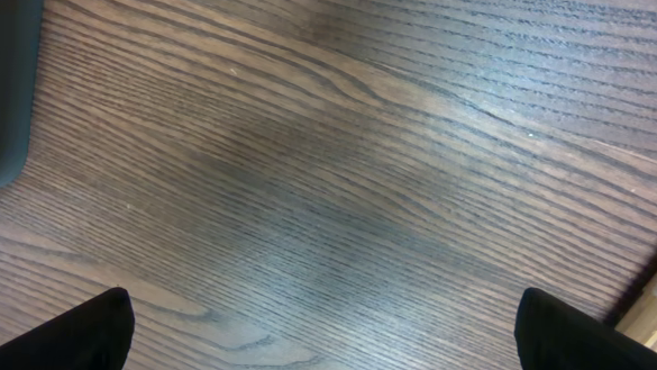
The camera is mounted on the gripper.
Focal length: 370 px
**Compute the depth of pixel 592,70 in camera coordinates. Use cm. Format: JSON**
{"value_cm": 16.0}

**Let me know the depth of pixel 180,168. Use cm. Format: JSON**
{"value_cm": 19.8}

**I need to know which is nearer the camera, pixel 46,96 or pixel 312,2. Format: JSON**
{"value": "pixel 312,2"}

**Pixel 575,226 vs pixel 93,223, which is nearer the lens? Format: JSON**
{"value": "pixel 575,226"}

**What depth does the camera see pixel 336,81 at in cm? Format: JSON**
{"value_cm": 17.6}

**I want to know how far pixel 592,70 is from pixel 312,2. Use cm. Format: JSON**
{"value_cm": 12.8}

